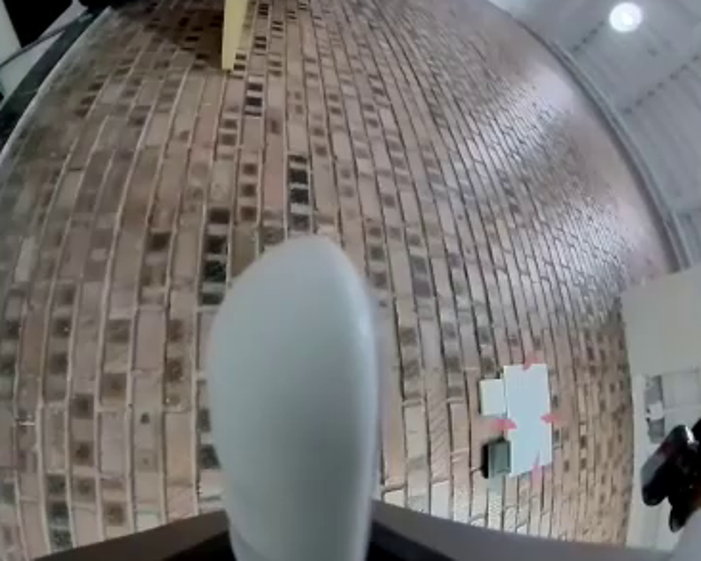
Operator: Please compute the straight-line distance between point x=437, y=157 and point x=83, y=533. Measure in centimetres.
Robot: My estimate is 130.8 cm.
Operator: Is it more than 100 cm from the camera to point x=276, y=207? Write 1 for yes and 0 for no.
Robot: 0
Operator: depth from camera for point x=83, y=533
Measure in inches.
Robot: That's 9.3 in.
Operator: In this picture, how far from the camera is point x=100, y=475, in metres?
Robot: Around 0.298 m.
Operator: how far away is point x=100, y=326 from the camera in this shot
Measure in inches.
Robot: 15.8 in from the camera.
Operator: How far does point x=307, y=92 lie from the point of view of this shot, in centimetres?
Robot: 85.9 cm, roughly.
